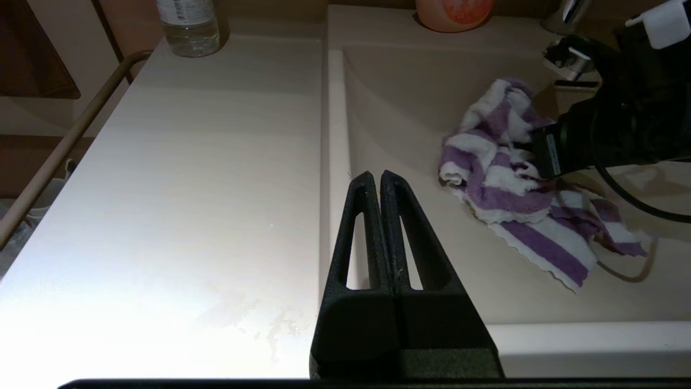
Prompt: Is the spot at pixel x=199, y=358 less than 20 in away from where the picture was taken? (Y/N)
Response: Y

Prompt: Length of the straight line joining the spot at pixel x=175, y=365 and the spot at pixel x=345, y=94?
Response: 9.6 in

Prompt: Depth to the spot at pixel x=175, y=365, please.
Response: 8.6 in

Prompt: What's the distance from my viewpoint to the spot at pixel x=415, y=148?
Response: 16.8 in

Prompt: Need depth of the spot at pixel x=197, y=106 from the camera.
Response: 15.3 in

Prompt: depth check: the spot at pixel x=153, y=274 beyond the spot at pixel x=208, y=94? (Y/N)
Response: N

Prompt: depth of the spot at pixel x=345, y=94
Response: 12.3 in

